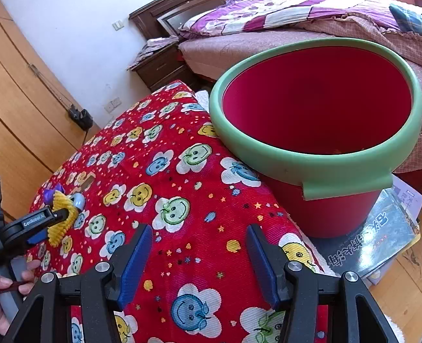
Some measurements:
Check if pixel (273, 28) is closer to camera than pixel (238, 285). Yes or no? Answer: no
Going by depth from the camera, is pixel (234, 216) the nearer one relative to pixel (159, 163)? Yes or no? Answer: yes
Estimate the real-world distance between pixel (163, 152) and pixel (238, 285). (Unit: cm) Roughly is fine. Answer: 17
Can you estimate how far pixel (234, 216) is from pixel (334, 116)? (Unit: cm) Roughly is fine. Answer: 28
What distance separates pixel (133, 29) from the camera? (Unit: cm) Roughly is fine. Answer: 146
